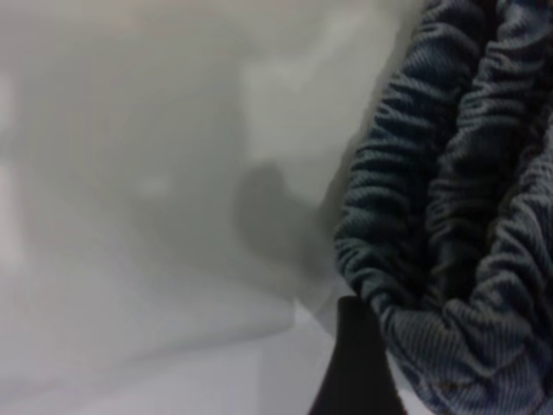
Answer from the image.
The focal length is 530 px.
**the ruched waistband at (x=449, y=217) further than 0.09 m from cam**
yes

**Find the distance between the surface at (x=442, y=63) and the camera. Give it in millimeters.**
Approximately 147 mm.

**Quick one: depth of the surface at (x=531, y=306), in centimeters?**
Around 11.8 cm.

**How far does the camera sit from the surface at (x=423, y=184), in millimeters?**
149 mm or so.

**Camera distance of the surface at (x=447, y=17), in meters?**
It's roughly 0.145 m from the lens.

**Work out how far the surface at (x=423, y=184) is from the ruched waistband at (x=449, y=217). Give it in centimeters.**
roughly 1.2 cm

